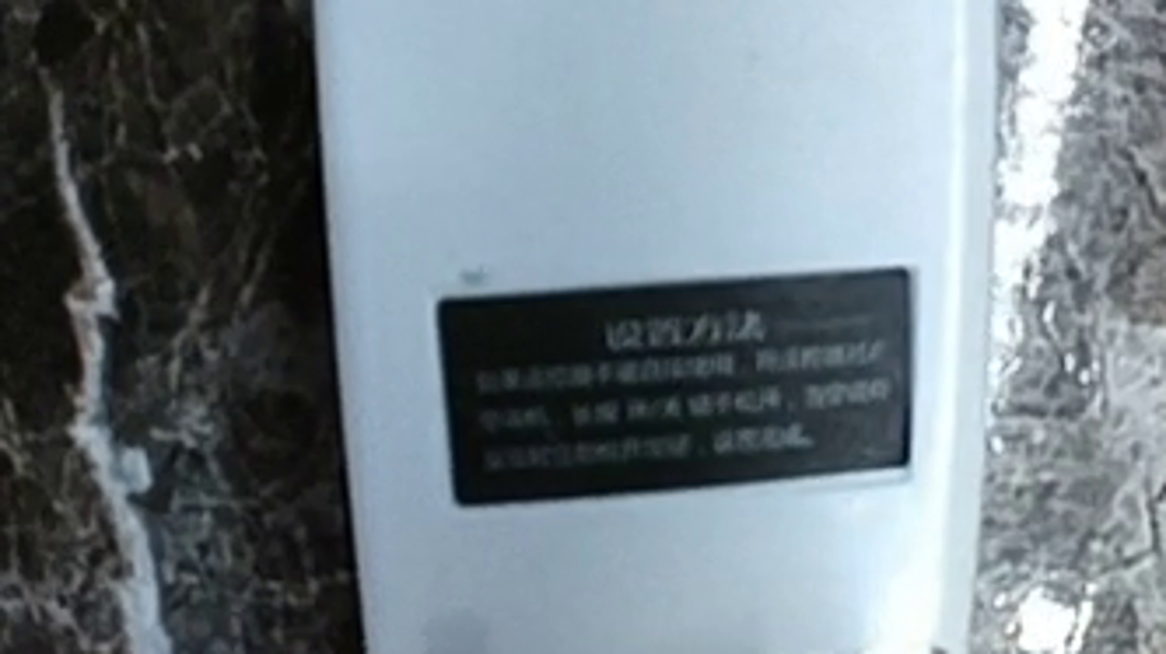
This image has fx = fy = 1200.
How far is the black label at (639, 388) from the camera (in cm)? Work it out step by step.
Actual size ≈ 3.6 cm
Edges: (449, 404), (909, 366)
Size in the image = √((909 − 449)² + (404 − 366)²) = 462 px
Depth = focal length × actual size ÷ size in the image = 1200 × 3.6 ÷ 462 = 9.4 cm
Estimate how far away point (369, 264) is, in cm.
9.0
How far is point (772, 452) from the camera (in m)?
0.094
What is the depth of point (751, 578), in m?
0.096
